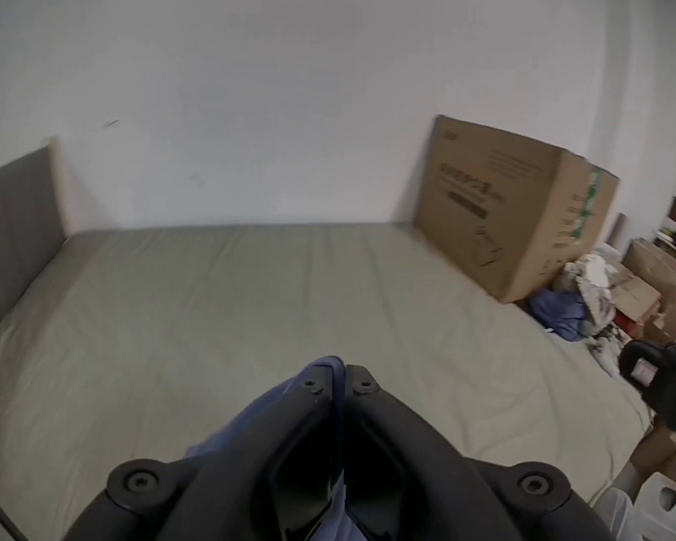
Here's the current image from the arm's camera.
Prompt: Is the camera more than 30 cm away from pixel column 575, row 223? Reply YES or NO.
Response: YES

